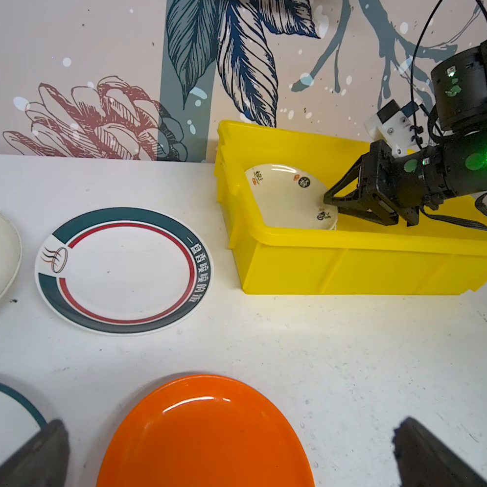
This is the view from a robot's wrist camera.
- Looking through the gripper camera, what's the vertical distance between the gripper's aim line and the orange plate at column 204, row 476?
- Down 165 mm
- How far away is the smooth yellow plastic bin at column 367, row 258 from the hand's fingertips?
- Approx. 323 mm
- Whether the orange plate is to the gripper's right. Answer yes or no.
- No
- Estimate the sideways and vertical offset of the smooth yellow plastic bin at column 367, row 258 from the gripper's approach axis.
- Right 159 mm / down 92 mm
